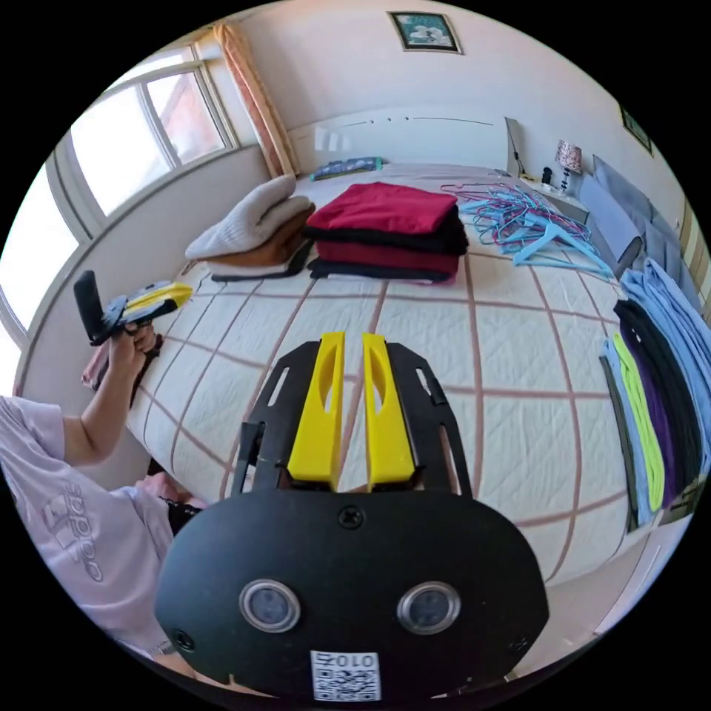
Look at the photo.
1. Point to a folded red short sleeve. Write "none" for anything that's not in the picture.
(x=385, y=208)
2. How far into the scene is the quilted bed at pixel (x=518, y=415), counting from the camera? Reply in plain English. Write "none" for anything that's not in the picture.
Maybe 25.4 cm.
